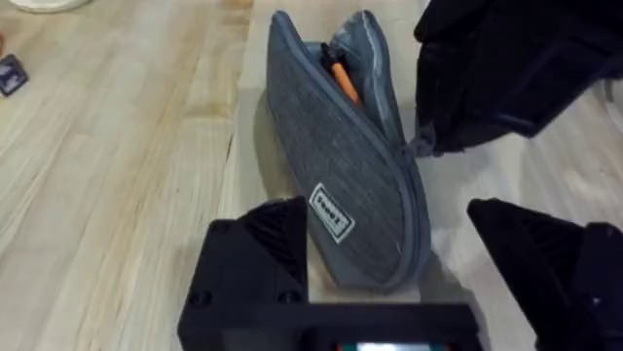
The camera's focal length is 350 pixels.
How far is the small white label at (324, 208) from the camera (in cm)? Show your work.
Actual span ≈ 3.8 cm
Endpoints: (311, 194), (348, 234)
Span in pixels = √((348 - 311)² + (234 - 194)²) = 54 px
Distance = focal length × actual span / span in pixels = 350 × 3.8 / 54 = 24.6 cm
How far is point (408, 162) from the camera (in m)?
0.20
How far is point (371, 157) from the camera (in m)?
0.21
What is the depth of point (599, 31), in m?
0.13
